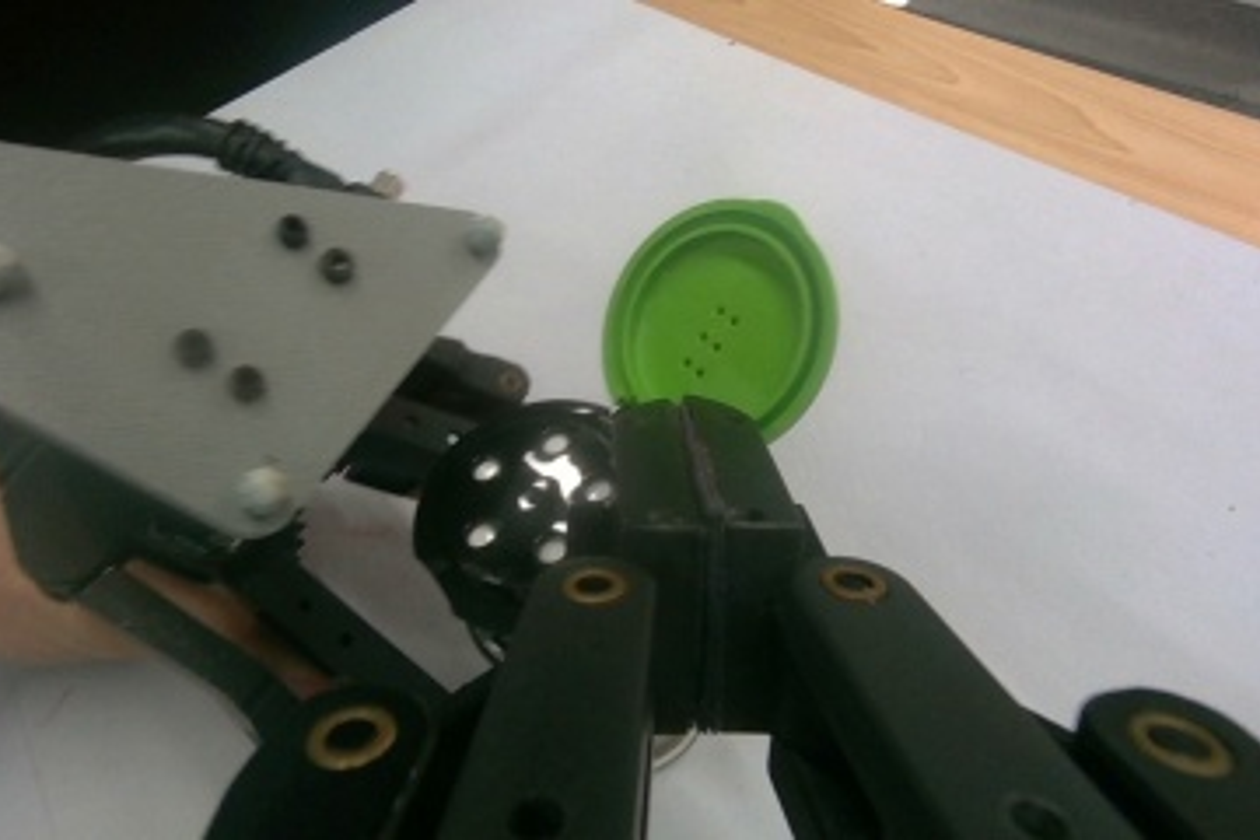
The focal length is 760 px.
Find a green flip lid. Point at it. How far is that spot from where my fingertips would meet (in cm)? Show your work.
Where the fingertips would meet: pixel (667, 463), depth ~ 11.2 cm
Green flip lid: pixel (726, 316), depth ~ 10.8 cm
Ahead = object depth - fingertip depth = 10.8 - 11.2 = -0.4 cm
Right of the fingertips ~ 0.8 cm
Down from the fingertips ~ -2.1 cm
Straight-line distance = sqrt(ahead**2 + right**2 + down**2) = sqrt((-0.4)**2 + 0.8**2 + (-2.1)**2) = 2.3 cm
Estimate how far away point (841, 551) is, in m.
0.215
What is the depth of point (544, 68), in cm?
39.0
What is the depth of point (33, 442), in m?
0.122
